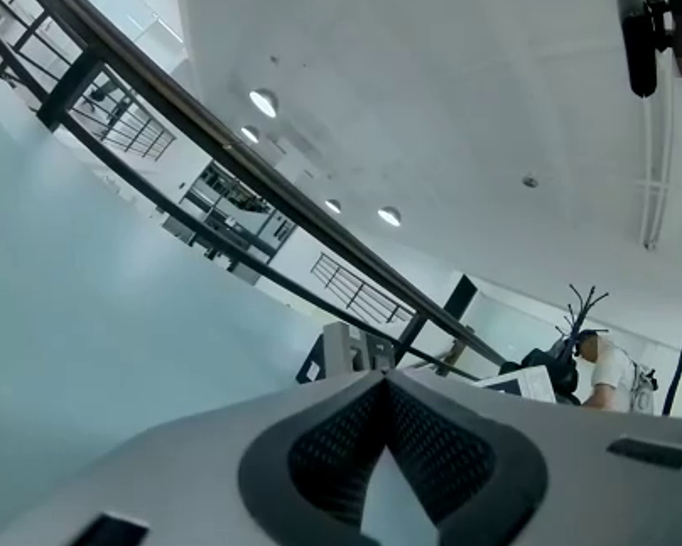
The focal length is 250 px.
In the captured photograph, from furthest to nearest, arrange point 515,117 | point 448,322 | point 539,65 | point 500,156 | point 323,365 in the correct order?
point 500,156
point 515,117
point 539,65
point 448,322
point 323,365

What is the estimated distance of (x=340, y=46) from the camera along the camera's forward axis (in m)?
2.676

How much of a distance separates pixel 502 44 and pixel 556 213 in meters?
2.522

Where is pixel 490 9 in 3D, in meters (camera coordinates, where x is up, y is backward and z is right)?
(2.384, -1.327, 1.255)

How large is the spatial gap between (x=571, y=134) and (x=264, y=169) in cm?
314.0

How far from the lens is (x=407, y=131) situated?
11.214 ft

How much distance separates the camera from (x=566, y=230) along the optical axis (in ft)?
9.618

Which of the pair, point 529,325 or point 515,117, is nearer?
point 515,117

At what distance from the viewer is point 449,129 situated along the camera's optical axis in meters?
2.917

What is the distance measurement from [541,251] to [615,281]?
118.7 cm

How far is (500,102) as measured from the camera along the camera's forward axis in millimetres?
2114

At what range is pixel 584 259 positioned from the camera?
2.653m

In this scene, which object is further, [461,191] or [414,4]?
[461,191]

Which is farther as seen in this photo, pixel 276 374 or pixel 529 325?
pixel 529 325

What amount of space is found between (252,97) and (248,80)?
1619 mm

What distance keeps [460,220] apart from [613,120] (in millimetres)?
3031

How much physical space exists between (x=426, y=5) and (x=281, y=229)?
6.318 metres

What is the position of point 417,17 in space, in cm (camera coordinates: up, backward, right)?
(267.2, -182.3, 69.3)

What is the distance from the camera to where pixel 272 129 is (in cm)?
534.9

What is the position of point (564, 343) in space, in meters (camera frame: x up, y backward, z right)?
(-0.519, -1.274, 1.418)

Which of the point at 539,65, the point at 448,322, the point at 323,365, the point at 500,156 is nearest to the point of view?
the point at 323,365

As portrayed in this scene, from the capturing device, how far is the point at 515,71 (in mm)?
1709

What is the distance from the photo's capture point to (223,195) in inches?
261.50
